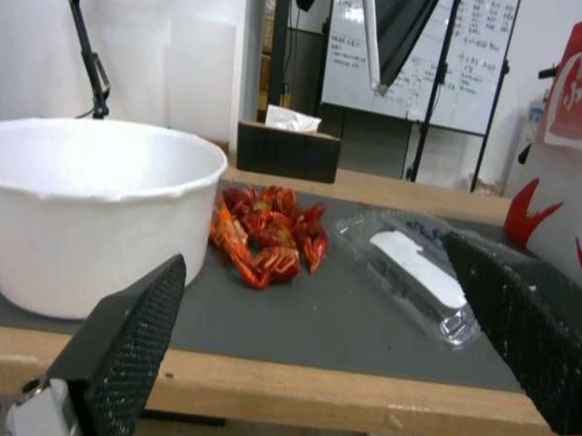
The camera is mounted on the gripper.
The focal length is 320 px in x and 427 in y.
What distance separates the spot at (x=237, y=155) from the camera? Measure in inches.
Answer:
About 27 inches.
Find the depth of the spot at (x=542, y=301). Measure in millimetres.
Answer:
Close to 77 millimetres.
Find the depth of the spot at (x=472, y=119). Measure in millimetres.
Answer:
Depth: 2533 millimetres.
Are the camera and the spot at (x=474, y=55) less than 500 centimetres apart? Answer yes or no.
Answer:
yes
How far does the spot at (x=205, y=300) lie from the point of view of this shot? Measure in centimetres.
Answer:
Close to 30 centimetres.
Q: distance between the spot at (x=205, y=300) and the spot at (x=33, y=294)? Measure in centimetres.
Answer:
Estimated: 13 centimetres.
